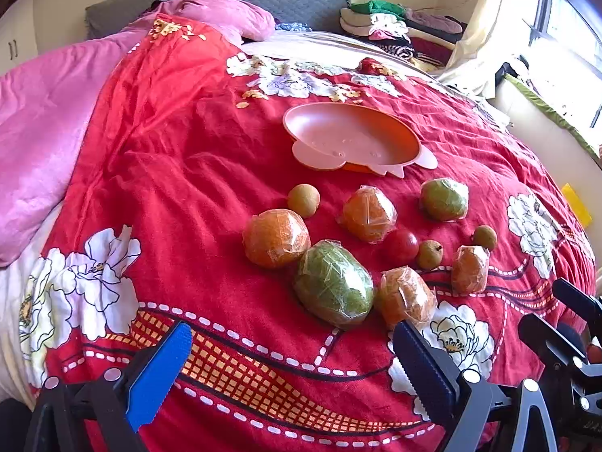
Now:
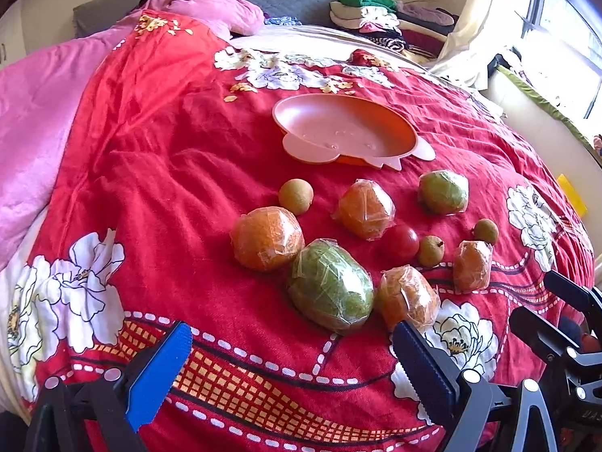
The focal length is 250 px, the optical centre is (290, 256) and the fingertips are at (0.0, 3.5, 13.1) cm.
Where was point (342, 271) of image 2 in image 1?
[344, 270]
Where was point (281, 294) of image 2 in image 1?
[288, 290]
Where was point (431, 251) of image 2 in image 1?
[430, 255]
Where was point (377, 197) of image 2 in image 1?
[379, 203]
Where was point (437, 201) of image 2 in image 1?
[438, 208]
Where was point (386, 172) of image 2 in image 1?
[389, 179]
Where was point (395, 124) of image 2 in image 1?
[400, 133]
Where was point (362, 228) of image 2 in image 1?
[364, 231]
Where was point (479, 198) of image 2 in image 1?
[480, 205]
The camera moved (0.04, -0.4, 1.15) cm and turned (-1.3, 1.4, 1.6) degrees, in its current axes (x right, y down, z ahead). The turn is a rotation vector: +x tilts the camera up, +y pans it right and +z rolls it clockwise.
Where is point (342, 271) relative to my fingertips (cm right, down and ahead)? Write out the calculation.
Same point in image 1: (344, 270)
Lens distortion: small
Corrected for the turn = (344, 270) rotated by (1.3, -1.4, -1.6) degrees = (338, 263)
Parallax in y = 263 - 271 = -8 px, too small to triangulate
Depth ≈ 12.7 cm
Right of the camera = (x - centre x) × depth / focal length = (342 - 290) × 12.7 / 250 = 2.6 cm
Down from the camera = (y - centre y) × depth / focal length = (271 - 256) × 12.7 / 250 = 0.8 cm
From the fingertips = (right, down, depth) - fingertips = (2.6, 0.8, 12.7) - (0.0, 3.5, 13.1) = (2.6, -2.7, -0.4) cm
Between the fingers? no
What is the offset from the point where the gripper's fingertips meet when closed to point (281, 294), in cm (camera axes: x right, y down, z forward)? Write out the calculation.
Same point in image 1: (288, 290)
Lens distortion: small
Corrected for the turn = (288, 290) rotated by (1.3, -1.4, -1.6) degrees = (283, 284)
Parallax in y = 284 - 294 = -10 px
Pixels from centre = 284 - 256 = 28 px
Depth = (focal length × move down - pixels from centre × move ahead) / parallax = (250 × (-0.4) - 28 × 1.15) / (-10) = (-100 - 32.2) / (-10) = -132.2 / (-10) = 13.2 cm
Right of the camera = (x - centre x) × depth / focal length = (281 - 290) × 13.2 / 250 = -0.5 cm
Down from the camera = (y - centre y) × depth / focal length = (294 - 256) × 13.2 / 250 = 2.0 cm
From the fingertips = (right, down, depth) - fingertips = (-0.5, 2.0, 13.2) - (0.0, 3.5, 13.1) = (-0.5, -1.5, 0.1) cm
Between the fingers? maybe
